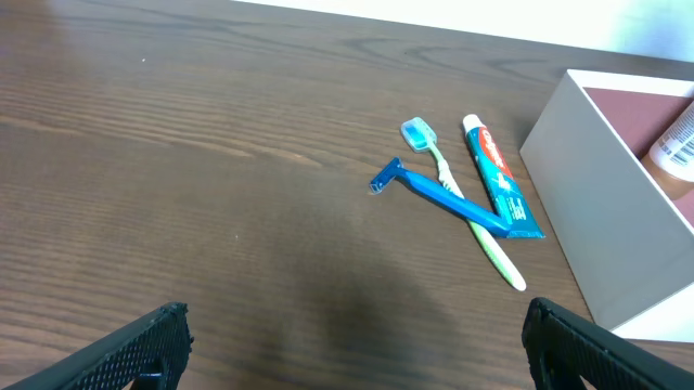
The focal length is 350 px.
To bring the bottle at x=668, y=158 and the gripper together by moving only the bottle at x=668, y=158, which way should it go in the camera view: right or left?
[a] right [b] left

b

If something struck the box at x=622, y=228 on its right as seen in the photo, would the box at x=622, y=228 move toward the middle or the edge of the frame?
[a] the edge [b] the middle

b

